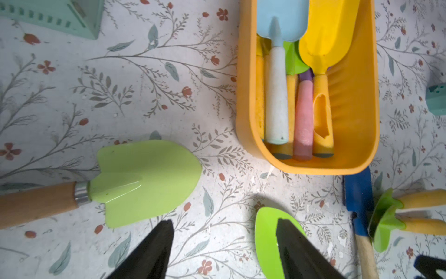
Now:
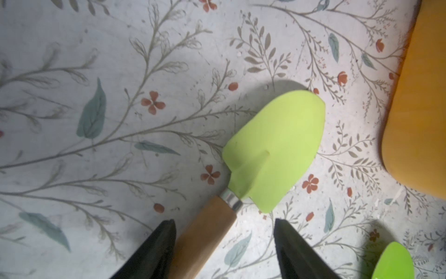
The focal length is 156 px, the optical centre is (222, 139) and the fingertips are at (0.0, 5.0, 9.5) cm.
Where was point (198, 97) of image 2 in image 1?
[52, 137]
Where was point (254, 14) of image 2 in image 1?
[90, 66]
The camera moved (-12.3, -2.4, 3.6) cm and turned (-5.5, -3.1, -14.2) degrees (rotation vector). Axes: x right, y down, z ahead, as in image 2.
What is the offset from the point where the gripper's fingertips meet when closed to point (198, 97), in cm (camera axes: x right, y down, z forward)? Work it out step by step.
Same point in image 1: (52, 137)
Lens distortion: small
With the camera's turn undone = (52, 137) rotated by (5.5, 3.1, 14.2) degrees = (74, 83)
Disparity in x = 74 - 198 = -124 px
Pixels from centre = 74 - 222 = -148 px
Depth = (focal length * move right - pixels from centre * move ahead) / disparity = (156 * (-12.3) - (-148) * 3.6) / (-124) = (-1918.8 - (-532.8)) / (-124) = -1386 / (-124) = 11.2 cm
Right of the camera ~ -1.7 cm
Down from the camera ~ -2.8 cm
Offset = (right, down, depth) - fingertips = (-1.7, -2.8, 11.2) - (0.0, 5.0, 9.5) = (-1.7, -7.8, 1.7) cm
If I closed now, would that point be between the fingertips? no
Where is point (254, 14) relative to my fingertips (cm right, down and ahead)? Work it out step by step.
Same point in image 1: (90, 66)
Lens distortion: small
With the camera's turn undone = (90, 66) rotated by (5.5, 3.1, 14.2) degrees = (120, 20)
Disparity in x = 120 - 254 = -134 px
Pixels from centre = 120 - 222 = -102 px
Depth = (focal length * move right - pixels from centre * move ahead) / disparity = (156 * (-12.3) - (-102) * 3.6) / (-134) = (-1918.8 - (-367.2)) / (-134) = -1551.6 / (-134) = 11.6 cm
Right of the camera ~ 2.4 cm
Down from the camera ~ -8.7 cm
Offset = (right, down, depth) - fingertips = (2.4, -8.7, 11.6) - (0.0, 5.0, 9.5) = (2.4, -13.7, 2.1) cm
If I closed now, would that point be between the fingertips? no
